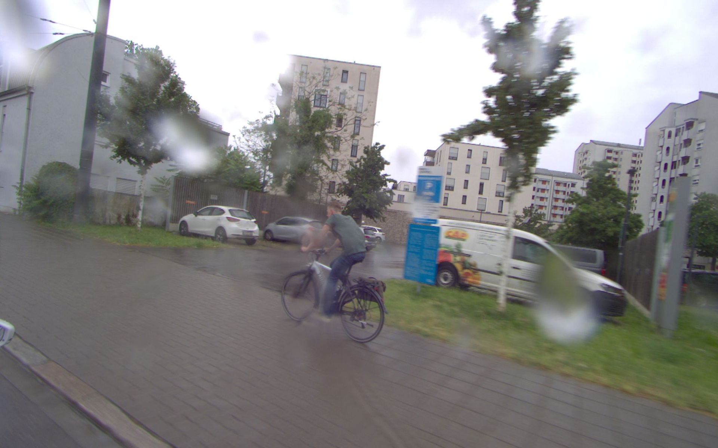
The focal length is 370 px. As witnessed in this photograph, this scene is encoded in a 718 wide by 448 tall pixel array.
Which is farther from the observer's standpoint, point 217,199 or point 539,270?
point 217,199

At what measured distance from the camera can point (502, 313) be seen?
658 centimetres

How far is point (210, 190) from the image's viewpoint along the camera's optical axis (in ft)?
60.5

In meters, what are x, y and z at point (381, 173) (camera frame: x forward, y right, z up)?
(25.93, 1.46, 4.09)

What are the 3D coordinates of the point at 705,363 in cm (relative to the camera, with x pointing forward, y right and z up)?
(527, 492, -178)

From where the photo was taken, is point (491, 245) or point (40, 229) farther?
point (40, 229)

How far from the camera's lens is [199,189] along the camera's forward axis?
17.9 meters

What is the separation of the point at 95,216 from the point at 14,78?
908 cm

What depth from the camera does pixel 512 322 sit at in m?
6.21

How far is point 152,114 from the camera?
43.3 ft

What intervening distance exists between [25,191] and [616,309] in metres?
22.8

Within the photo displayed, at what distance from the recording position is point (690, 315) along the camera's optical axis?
13.1 m

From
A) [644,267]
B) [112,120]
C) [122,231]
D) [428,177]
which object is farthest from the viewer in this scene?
[428,177]

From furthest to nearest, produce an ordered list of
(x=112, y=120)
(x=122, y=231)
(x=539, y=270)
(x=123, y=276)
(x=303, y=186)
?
(x=303, y=186)
(x=122, y=231)
(x=112, y=120)
(x=539, y=270)
(x=123, y=276)

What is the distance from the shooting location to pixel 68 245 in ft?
33.6

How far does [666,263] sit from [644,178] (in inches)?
2935

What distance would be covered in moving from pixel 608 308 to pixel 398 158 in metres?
5.34

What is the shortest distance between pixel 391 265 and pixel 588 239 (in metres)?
16.0

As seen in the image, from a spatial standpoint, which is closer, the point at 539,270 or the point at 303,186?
the point at 539,270

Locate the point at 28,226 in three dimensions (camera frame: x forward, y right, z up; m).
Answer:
(14.46, -13.01, 0.30)

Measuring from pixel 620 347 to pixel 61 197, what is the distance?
18.3m

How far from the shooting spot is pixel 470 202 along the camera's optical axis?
70.3 meters

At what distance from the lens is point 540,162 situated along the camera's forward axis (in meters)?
6.52
